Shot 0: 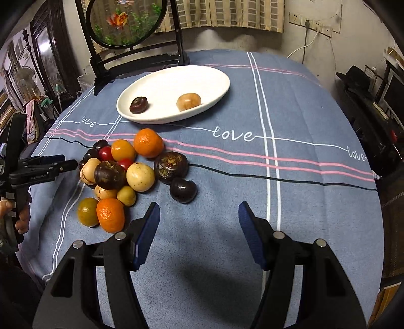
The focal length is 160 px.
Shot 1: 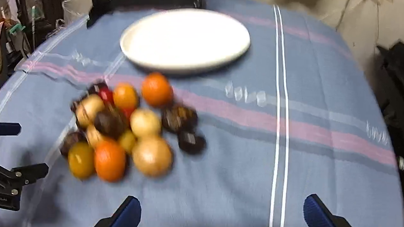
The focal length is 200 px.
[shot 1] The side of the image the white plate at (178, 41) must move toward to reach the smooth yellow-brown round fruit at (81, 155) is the left.
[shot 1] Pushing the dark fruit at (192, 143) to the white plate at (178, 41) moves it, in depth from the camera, farther
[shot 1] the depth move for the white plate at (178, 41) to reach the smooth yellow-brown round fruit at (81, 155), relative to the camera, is closer
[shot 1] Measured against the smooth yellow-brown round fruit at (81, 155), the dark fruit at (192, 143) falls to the right in the image.
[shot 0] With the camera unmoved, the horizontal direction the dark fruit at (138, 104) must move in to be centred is right.
